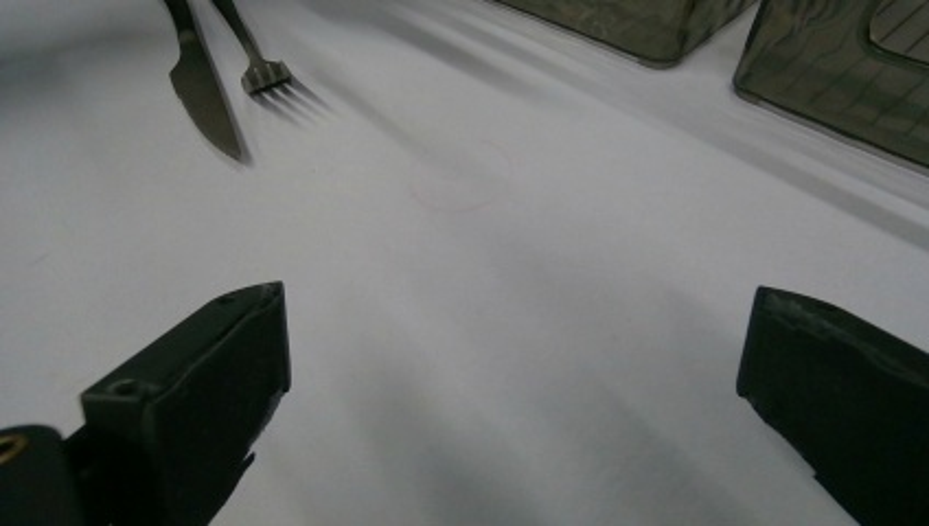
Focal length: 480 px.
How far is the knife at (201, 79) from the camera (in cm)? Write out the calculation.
Physical span ~ 2.2 cm
Edge pixels: (175, 89), (216, 74)
Span in pixels = sqrt((216 - 175)**2 + (89 - 74)**2) = 44 px
Depth = focal length * physical span / span in pixels = 480 * 2.2 / 44 = 24.0 cm
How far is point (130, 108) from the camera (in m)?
0.238
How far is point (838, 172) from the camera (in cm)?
15.7
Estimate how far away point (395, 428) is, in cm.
12.6
